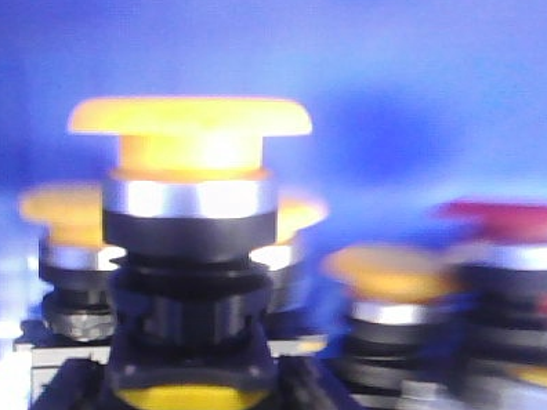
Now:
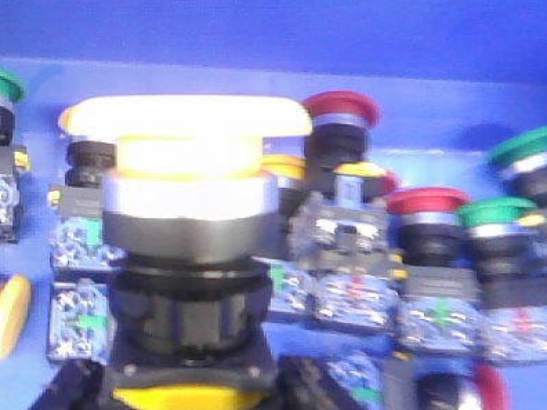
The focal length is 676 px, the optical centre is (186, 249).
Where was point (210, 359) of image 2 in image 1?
moved
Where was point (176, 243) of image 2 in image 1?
moved
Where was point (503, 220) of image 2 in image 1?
out of view
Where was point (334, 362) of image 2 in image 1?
out of view
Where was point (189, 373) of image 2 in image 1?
moved
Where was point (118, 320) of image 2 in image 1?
on the gripper
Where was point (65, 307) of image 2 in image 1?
out of view
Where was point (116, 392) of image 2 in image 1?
moved
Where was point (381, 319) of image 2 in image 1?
out of view
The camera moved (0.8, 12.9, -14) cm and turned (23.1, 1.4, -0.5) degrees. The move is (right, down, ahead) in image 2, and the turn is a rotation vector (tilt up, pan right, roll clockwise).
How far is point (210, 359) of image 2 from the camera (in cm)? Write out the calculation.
Match in image 1: it moved, so can't triangulate
Estimated depth ≈ 9.9 cm
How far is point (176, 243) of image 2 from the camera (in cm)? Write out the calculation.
Match in image 1: it moved, so can't triangulate
Estimated depth ≈ 9.2 cm
